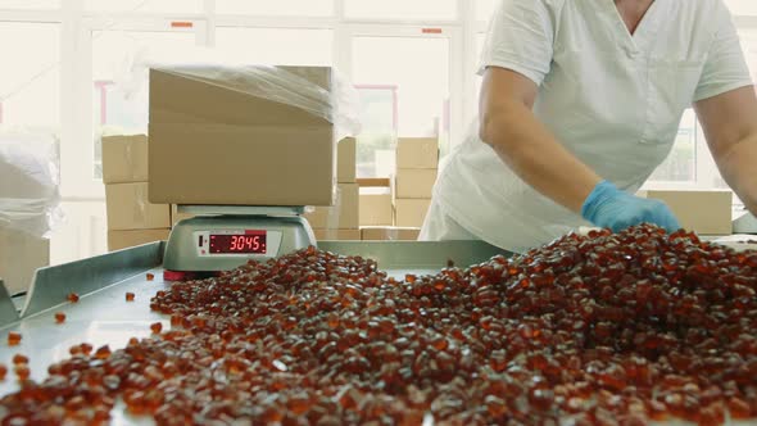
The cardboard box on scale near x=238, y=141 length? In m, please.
about 0.37 m
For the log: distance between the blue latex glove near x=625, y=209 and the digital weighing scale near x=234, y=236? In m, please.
about 0.72 m
